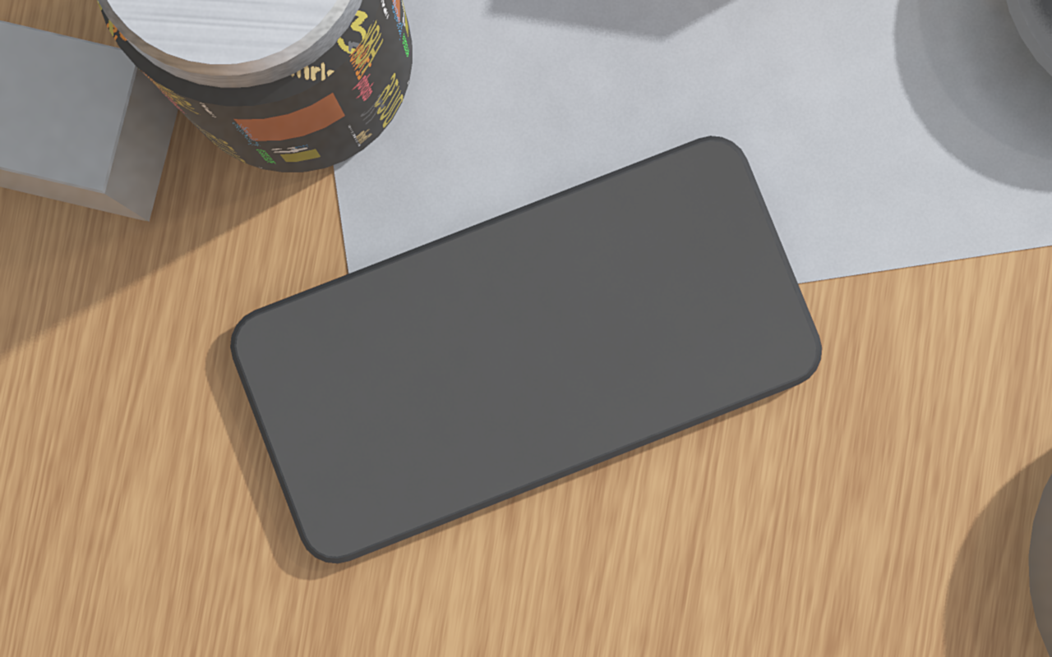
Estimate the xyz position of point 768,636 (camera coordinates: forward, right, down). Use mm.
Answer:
(440, 67, 85)

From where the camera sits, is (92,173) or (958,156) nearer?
(92,173)

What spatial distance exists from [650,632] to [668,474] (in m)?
0.044

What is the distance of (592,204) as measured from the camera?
441 mm

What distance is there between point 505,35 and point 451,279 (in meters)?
0.072

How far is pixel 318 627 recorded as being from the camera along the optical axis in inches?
17.32

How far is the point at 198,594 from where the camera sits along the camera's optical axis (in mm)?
441

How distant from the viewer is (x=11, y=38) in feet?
1.326

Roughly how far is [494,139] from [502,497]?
101 mm

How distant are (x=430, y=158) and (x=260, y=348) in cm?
7.1

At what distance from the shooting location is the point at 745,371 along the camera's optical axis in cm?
43.7

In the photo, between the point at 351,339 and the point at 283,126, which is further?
the point at 351,339

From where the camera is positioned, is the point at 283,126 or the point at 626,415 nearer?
the point at 283,126

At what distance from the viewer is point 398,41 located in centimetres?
40.5

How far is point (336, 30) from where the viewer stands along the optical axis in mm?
349

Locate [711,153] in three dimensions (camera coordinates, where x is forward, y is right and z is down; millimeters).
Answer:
(442, 51, -48)

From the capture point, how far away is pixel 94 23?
1.489 feet
